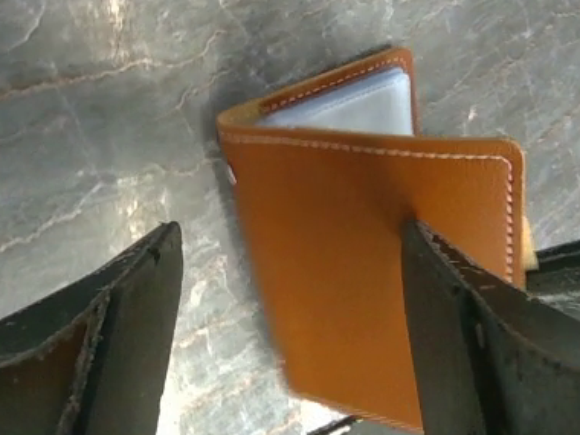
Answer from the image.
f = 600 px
Say whether pixel (435, 165) is located less than 30 cm from the camera that shot this.
Yep

What's the depth to pixel (478, 64)?
22.5 cm

Does pixel (43, 331) or pixel (63, 40) sit farther from the camera?
Pixel (63, 40)

Work out how far pixel (435, 165) is from pixel (63, 40).
9.4 cm

Which is at a greater distance from the camera, pixel (425, 205) or pixel (25, 364)?
Pixel (425, 205)

What's the depth of pixel (324, 191) in this frame?
16.0 cm

